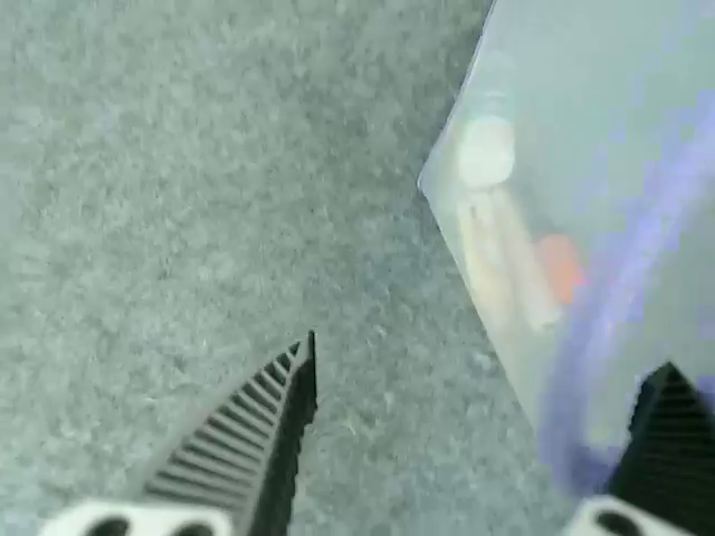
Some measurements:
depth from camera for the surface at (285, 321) The depth is 26.9 centimetres.
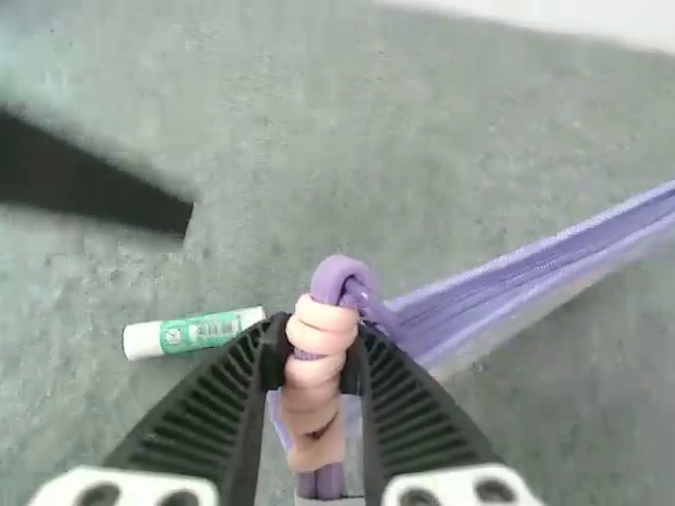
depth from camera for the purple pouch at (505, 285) The depth is 16.0 centimetres.
